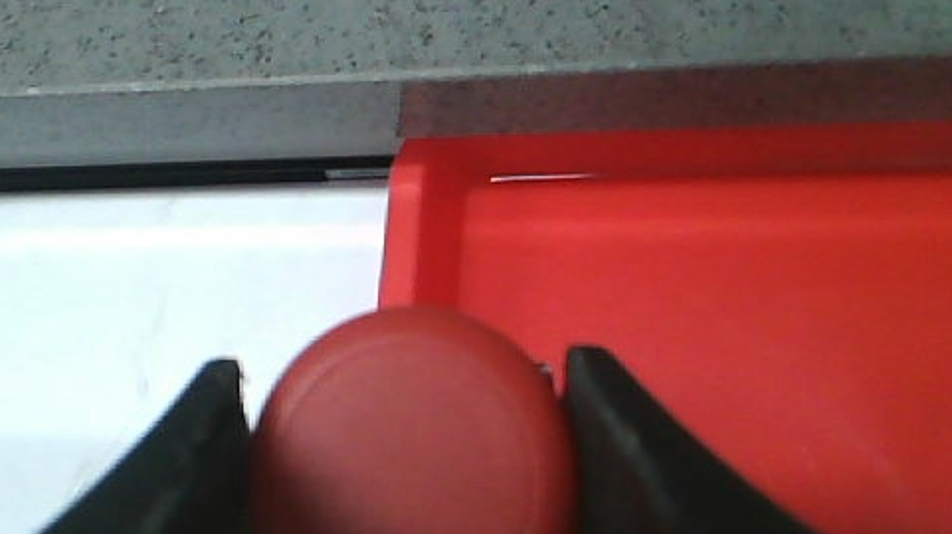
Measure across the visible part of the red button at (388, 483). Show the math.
Real span ≈ 2.8 cm
Edge pixels: (254, 483), (574, 483)
Apparent span = 574 − 254 = 320 px
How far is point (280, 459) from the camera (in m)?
0.090
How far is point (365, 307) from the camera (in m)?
0.383
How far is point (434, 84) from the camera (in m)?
0.316
